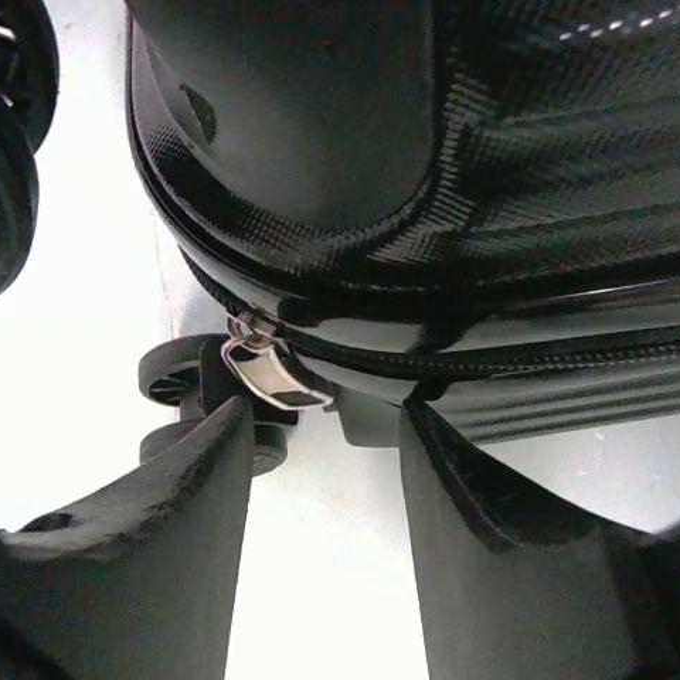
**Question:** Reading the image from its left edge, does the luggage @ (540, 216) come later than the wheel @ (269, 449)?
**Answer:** yes

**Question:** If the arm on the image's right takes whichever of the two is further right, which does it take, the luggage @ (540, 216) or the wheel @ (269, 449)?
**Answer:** the luggage

